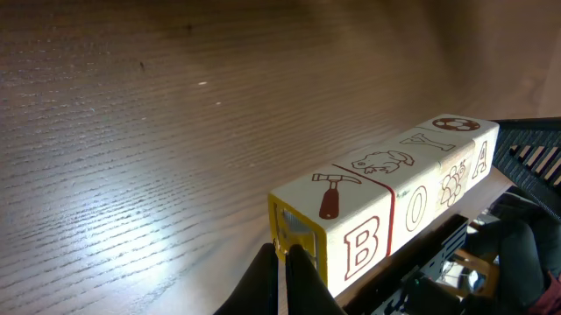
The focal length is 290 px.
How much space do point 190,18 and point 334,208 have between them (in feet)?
0.507

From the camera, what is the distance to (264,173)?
0.808 feet

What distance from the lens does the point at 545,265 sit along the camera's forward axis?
134.2cm

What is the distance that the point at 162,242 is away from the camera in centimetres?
20.8

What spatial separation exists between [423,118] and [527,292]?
1563 mm

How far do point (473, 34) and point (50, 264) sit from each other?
53.0cm

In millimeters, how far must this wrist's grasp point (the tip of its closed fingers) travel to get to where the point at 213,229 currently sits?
149

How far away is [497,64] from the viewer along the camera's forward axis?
0.478 metres

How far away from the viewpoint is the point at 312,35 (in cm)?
23.7

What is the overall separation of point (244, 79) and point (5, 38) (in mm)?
128

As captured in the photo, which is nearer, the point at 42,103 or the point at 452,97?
the point at 42,103

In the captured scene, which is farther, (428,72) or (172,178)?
(428,72)

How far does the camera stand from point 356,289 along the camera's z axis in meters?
0.398

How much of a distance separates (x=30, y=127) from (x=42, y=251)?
7.4 cm

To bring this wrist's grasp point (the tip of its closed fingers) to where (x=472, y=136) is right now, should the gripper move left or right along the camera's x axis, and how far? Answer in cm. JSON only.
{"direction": "right", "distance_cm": 9.0}

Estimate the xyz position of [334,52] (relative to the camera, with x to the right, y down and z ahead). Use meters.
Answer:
(0.046, -0.096, 0.256)

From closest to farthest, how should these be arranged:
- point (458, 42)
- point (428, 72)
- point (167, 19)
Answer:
1. point (167, 19)
2. point (428, 72)
3. point (458, 42)

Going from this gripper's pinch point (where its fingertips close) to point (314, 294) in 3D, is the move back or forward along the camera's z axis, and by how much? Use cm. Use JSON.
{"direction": "back", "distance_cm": 3.4}

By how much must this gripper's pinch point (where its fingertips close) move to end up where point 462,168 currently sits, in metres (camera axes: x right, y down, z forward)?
(0.081, -0.029, 0.030)

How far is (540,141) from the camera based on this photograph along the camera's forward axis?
0.451ft

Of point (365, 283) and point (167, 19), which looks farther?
point (365, 283)

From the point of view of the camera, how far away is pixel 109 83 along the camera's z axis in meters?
0.162

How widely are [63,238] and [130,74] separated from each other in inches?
4.18

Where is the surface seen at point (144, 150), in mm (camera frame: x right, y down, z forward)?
(-90, -5, 183)

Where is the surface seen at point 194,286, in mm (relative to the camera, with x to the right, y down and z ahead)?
(-74, 107, 235)

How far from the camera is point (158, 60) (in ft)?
0.571

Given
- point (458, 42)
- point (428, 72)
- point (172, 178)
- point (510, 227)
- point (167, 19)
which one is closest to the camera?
point (167, 19)
